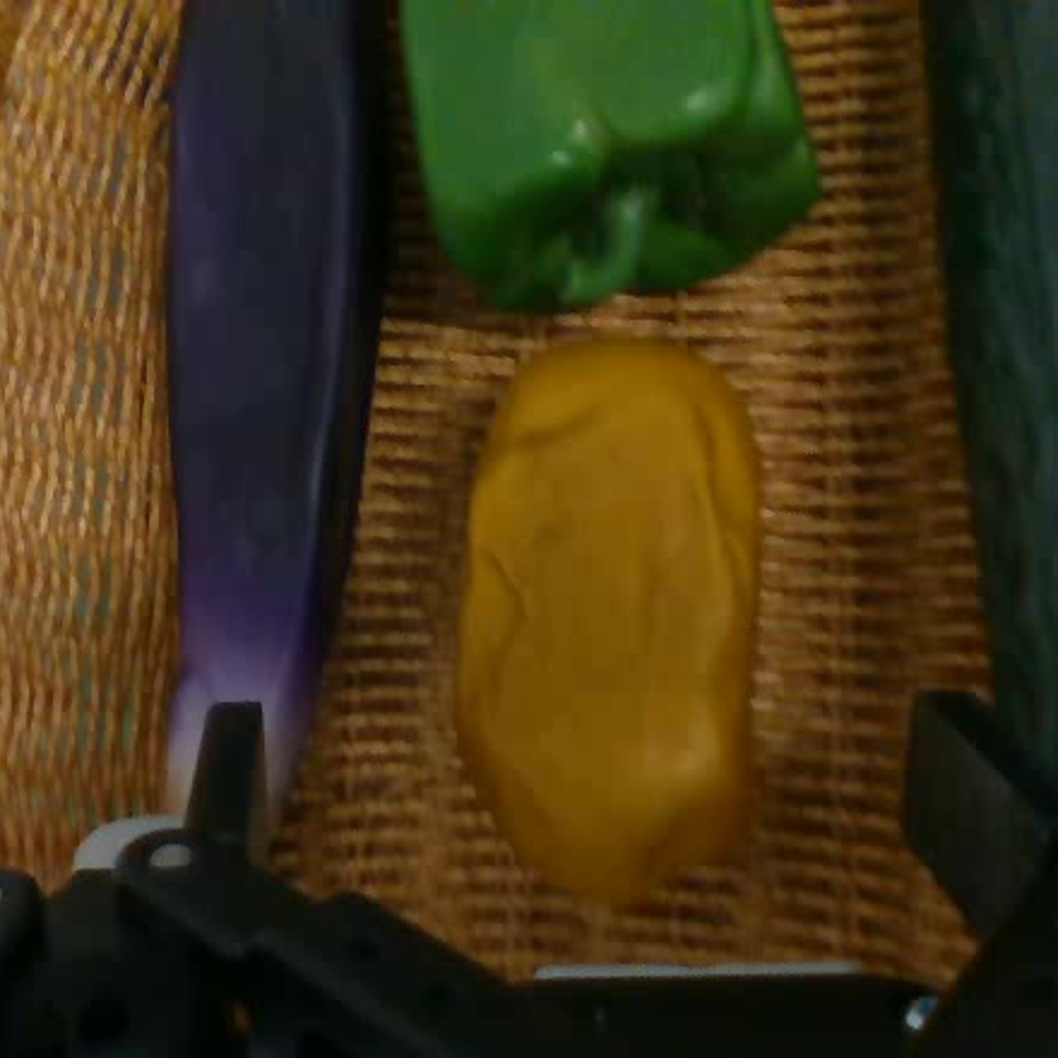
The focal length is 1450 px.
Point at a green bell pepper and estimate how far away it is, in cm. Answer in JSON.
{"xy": [607, 123], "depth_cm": 22.7}
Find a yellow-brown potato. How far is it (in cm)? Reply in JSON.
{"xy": [611, 614], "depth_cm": 22.3}
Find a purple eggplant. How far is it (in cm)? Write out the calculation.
Location: (272, 361)
Edges: (171, 406), (369, 406)
Span in the image = 369 - 171 = 198 px
Physical span: about 3.6 cm
Depth = focal length * physical span / span in the image = 1450 * 3.6 / 198 = 26.4 cm
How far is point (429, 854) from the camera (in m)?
0.28
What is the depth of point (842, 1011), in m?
0.11
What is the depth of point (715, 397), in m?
0.23
